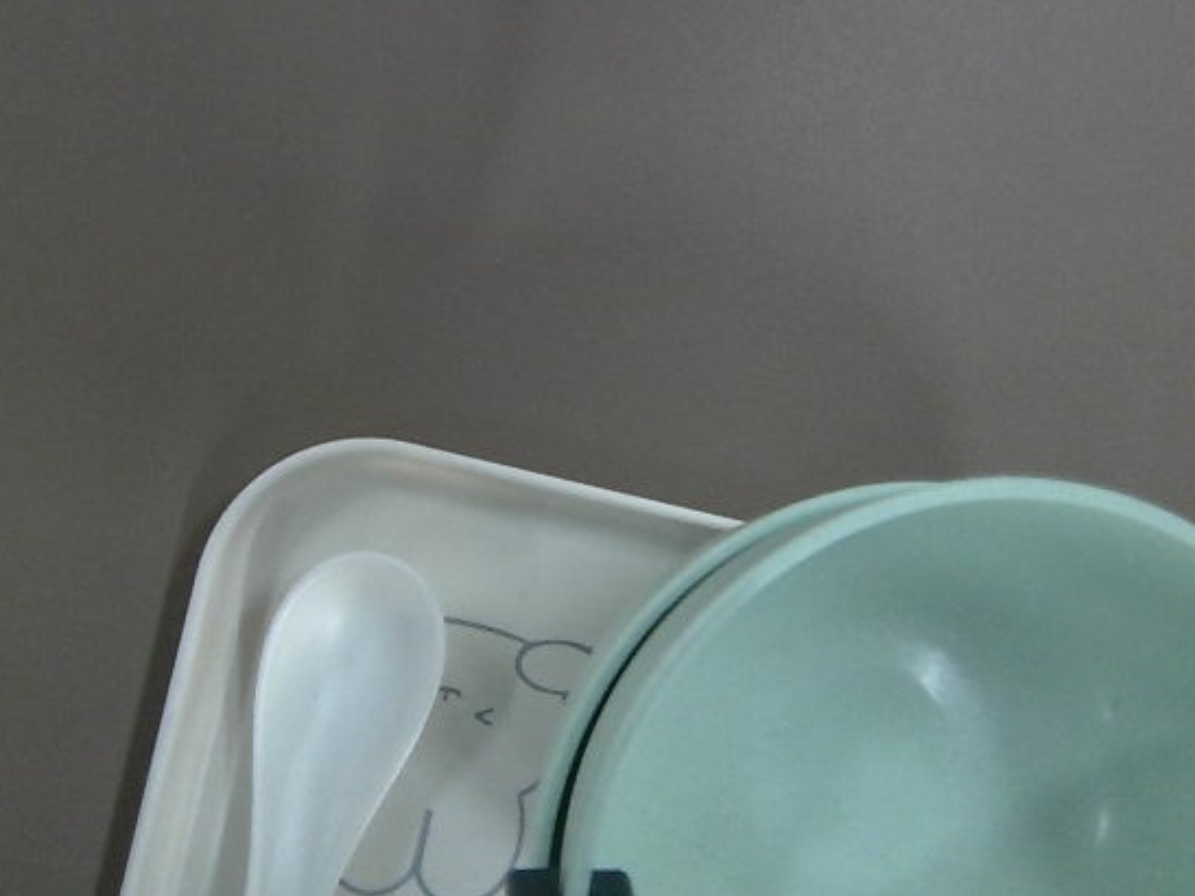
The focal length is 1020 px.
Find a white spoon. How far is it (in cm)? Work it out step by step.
Pixel: (352, 647)
Endpoints: (253, 723), (421, 731)
Size in pixels = √((421 - 253)² + (731 - 723)²) = 168 px
True size ≈ 3.4 cm
Depth = focal length × true size / size in pixels = 1020 × 3.4 / 168 = 20.6 cm
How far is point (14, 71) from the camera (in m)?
0.21
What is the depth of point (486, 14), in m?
0.22
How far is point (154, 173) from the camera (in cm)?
21.3
